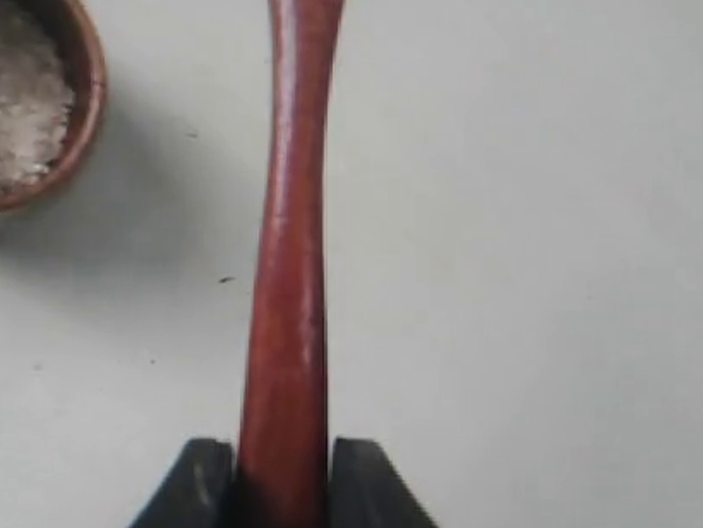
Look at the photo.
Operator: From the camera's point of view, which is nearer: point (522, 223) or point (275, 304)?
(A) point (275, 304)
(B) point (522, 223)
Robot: A
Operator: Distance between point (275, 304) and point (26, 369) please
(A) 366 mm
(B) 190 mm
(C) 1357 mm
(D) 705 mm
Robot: B
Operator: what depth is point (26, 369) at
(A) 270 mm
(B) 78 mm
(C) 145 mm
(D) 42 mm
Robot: A
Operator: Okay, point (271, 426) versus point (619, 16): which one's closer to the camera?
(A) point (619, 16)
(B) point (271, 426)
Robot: B
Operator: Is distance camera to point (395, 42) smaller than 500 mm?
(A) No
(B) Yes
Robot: B
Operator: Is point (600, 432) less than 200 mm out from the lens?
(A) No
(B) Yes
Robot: A
